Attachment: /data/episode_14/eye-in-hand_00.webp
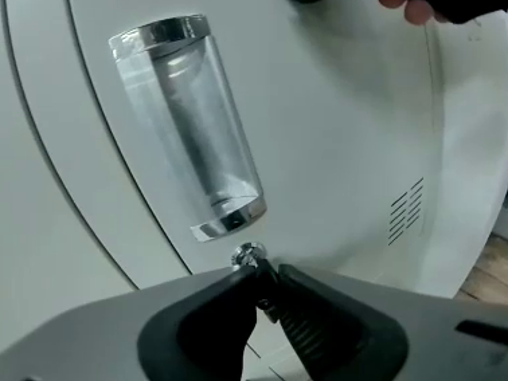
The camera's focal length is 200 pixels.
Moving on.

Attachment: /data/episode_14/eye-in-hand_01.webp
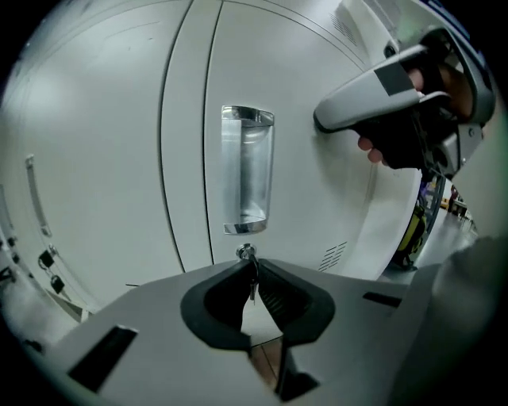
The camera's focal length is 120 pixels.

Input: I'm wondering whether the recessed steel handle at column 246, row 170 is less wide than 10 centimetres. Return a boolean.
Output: true
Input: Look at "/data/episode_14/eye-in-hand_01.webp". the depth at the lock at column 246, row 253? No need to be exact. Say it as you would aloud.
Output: thirteen centimetres
